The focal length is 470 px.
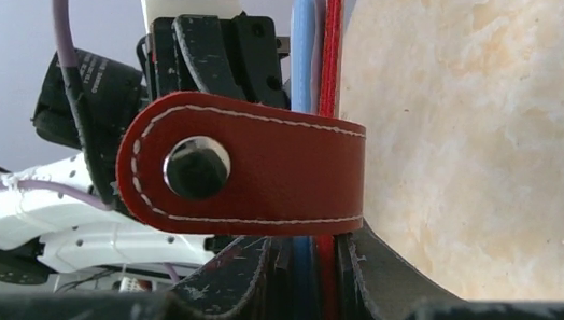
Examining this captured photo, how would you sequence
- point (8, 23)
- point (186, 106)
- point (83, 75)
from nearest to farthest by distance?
point (186, 106), point (83, 75), point (8, 23)

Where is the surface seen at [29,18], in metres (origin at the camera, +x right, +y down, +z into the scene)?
(-0.348, -0.196, 0.667)

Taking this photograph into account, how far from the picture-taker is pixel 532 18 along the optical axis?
0.336 meters

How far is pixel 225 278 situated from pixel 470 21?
40.4 centimetres

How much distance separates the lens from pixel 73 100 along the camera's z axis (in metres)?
0.277

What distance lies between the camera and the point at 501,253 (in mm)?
321

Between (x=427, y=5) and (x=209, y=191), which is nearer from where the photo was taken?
(x=209, y=191)

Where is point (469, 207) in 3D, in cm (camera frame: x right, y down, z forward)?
(15.0, 3.8, 36.1)

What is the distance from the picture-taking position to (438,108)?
1.417ft

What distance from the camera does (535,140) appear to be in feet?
1.018

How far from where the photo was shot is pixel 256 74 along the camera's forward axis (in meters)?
0.229

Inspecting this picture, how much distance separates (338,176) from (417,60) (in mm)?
431

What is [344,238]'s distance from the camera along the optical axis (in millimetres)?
103

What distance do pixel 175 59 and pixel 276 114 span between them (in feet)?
0.541

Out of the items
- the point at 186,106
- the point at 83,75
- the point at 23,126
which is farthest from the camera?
the point at 23,126

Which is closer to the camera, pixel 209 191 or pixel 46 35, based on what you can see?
pixel 209 191

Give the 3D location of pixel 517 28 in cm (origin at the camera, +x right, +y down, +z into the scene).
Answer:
(18.7, -10.4, 34.9)

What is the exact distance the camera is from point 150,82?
248mm

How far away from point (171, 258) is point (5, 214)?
0.156 meters

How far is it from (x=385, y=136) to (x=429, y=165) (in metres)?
0.101

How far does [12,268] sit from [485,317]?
0.551m

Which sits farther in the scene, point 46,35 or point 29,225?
point 46,35

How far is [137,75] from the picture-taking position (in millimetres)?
308
